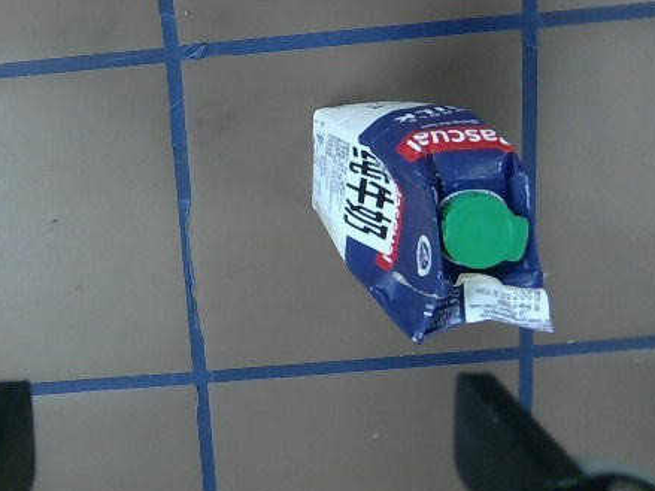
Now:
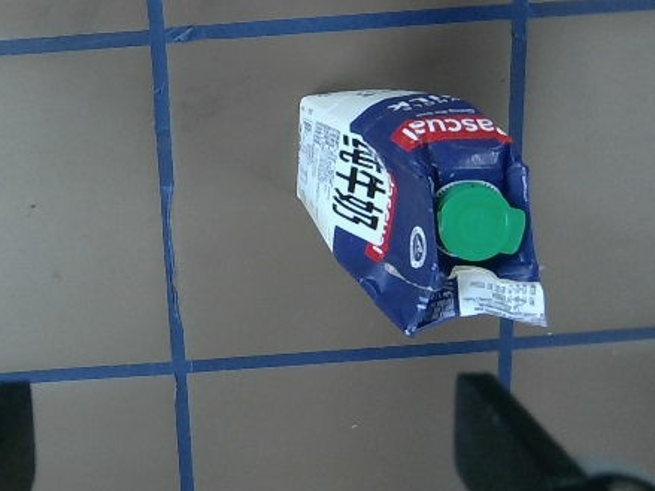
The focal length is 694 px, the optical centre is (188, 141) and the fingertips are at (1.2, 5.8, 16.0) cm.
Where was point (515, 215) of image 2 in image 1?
[518, 223]
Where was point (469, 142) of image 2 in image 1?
[472, 152]
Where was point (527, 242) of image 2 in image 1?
[531, 249]
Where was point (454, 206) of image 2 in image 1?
[458, 215]
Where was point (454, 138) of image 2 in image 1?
[457, 148]
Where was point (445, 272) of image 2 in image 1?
[451, 280]
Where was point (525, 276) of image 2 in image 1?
[530, 283]
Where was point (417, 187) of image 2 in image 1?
[421, 197]
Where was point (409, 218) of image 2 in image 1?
[415, 227]
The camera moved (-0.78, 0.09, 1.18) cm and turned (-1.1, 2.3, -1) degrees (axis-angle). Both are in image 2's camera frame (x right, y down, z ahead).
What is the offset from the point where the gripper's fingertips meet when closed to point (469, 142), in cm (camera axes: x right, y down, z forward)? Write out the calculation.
In image 1: (472, 152)
Lens distortion: small
With the camera's turn undone = (472, 152) rotated by (1.1, -2.3, 1) degrees = (440, 143)
Shift in x = 440 - 469 = -29 px
Pixels from centre = 440 - 188 = 252 px
Depth = (focal length · move right - pixels from centre · move ahead) / shift = (694 · (-0.78) - 252 · 1.18) / (-29) = (-541.32 - 297.36) / (-29) = -838.68 / (-29) = 28.9 cm
Right of the camera = (x - centre x) · depth / focal length = (469 - 188) · 28.9 / 694 = 11.7 cm
Down from the camera = (y - centre y) · depth / focal length = (142 - 141) · 28.9 / 694 = 0.0 cm
From the fingertips = (right, down, depth) - fingertips = (11.7, 0.0, 28.9) - (1.2, 5.8, 16.0) = (10.5, -5.8, 12.9) cm
Between the fingers? no
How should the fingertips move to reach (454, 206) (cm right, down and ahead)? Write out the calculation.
In image 1: (458, 215)
Lens distortion: small
With the camera's turn undone = (458, 215) rotated by (1.1, -2.3, 1) degrees = (425, 205)
Shift in x = 425 - 454 = -29 px
Pixels from centre = 425 - 188 = 237 px
Depth = (focal length · move right - pixels from centre · move ahead) / shift = (694 · (-0.78) - 237 · 1.18) / (-29) = (-541.32 - 279.66) / (-29) = -820.98 / (-29) = 28.3 cm
Right of the camera = (x - centre x) · depth / focal length = (454 - 188) · 28.3 / 694 = 10.8 cm
Down from the camera = (y - centre y) · depth / focal length = (206 - 141) · 28.3 / 694 = 2.7 cm
From the fingertips = (right, down, depth) - fingertips = (10.8, 2.7, 28.3) - (1.2, 5.8, 16.0) = (9.6, -3.1, 12.3) cm
Between the fingers? no
